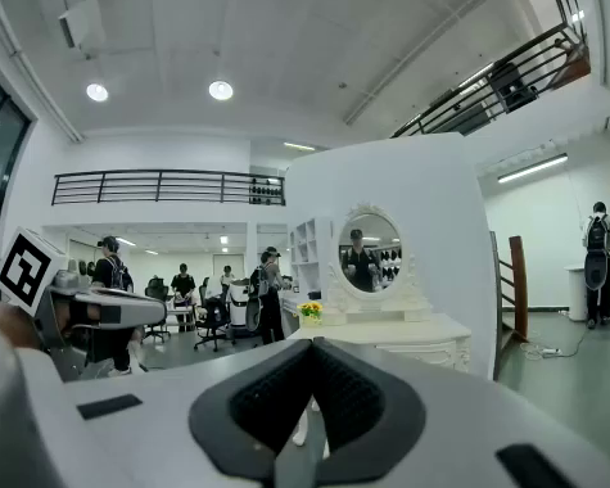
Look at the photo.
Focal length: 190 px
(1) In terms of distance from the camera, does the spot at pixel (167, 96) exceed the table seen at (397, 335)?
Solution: yes
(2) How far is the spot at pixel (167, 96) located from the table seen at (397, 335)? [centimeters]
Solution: about 633.4 centimeters
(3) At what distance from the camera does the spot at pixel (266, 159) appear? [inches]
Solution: about 213.0 inches
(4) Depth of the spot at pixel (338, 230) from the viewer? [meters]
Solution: about 1.413 meters
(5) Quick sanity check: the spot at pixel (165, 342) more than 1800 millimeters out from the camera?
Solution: yes
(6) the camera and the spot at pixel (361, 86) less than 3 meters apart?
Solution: no
